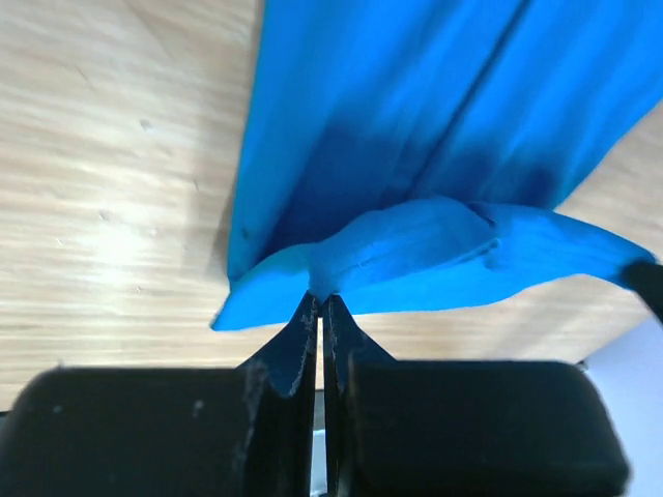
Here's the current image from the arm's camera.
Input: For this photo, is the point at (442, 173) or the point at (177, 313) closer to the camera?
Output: point at (442, 173)
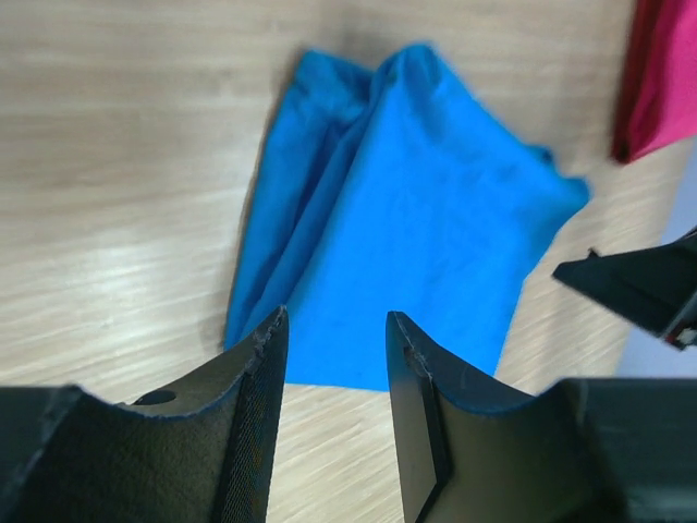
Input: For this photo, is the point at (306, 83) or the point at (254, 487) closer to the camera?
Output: point at (254, 487)
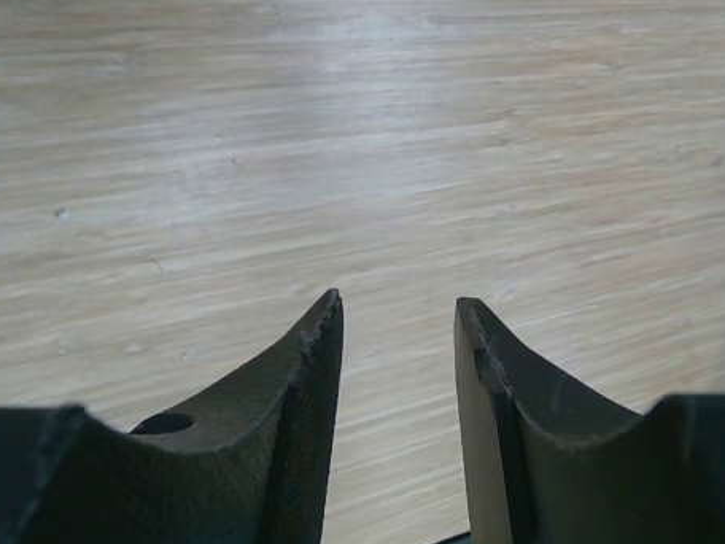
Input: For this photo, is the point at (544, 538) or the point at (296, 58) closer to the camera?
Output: point at (544, 538)
